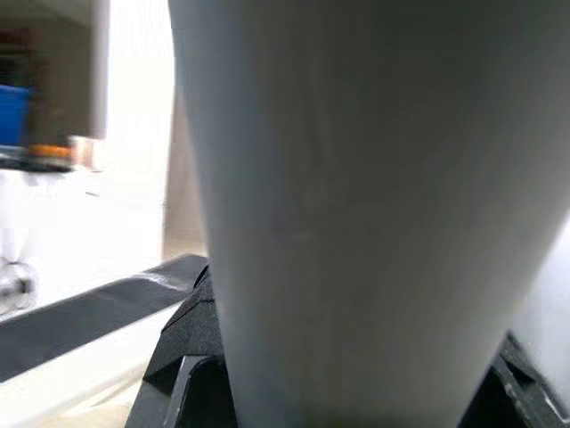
Query: What's the distance from my viewpoint to the spot at <277, 271>? Spell it out.
Result: seven centimetres
Query: Is the spot at <383, 410> in front of the spot at <386, 105>, as seen from the camera?
Result: no
Query: distance camera the spot at <516, 175>
Spell it out.
Result: seven centimetres
Query: If I'm looking through this camera, how far away is the spot at <329, 376>? Spell it out.
Result: eight centimetres
